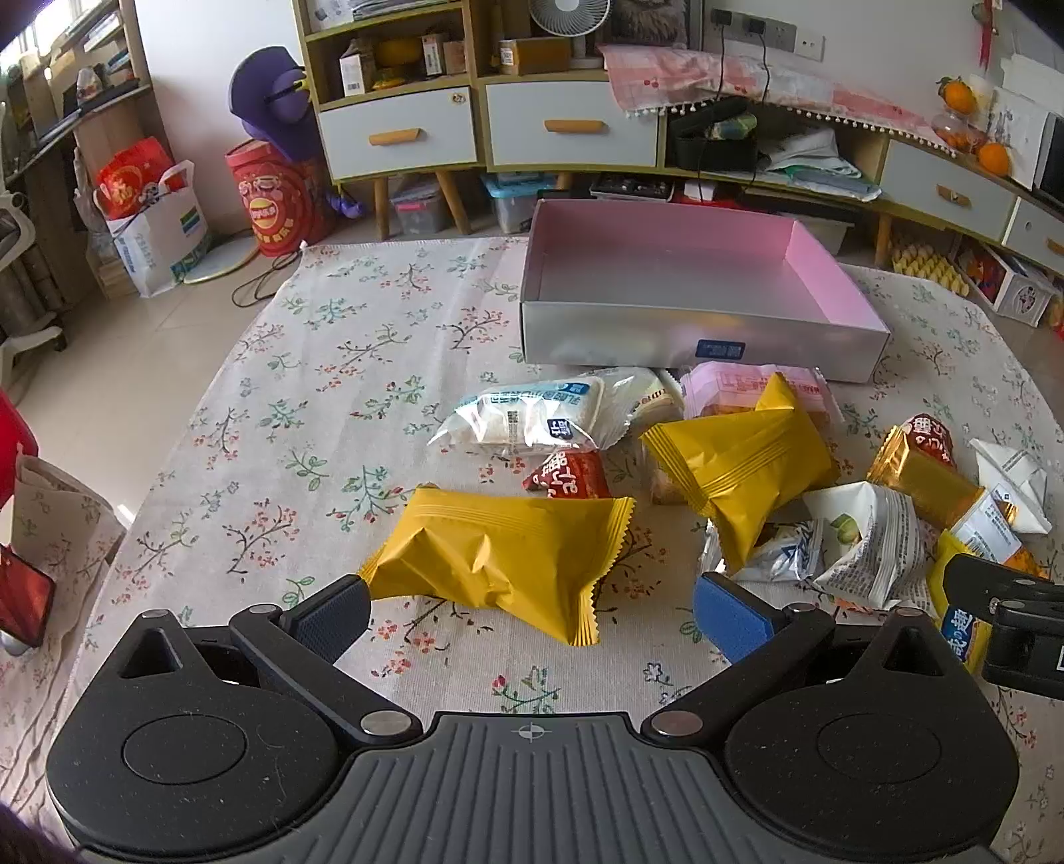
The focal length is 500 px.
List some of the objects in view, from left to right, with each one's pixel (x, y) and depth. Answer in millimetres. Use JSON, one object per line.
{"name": "white plastic bag", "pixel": [157, 246], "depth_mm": 1078}
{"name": "red cylindrical bucket", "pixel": [286, 204], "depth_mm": 1078}
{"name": "clear plastic storage box", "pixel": [421, 208], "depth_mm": 1089}
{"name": "clear plastic storage box", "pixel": [514, 199], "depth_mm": 1042}
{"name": "yellow foil snack packet", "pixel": [540, 561], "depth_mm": 188}
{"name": "red snack packet", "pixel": [565, 474], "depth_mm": 228}
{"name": "white and grey snack packet", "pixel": [594, 410], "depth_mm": 236}
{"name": "pink snack packet", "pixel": [710, 388], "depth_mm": 269}
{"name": "yellow foil snack packet", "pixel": [733, 470], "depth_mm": 197}
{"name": "white and grey snack packet", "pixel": [793, 552], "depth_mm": 202}
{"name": "white and grey snack packet", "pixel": [874, 551], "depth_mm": 177}
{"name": "red snack packet", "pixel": [925, 432], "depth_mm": 229}
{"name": "gold snack packet", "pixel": [941, 496], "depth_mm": 213}

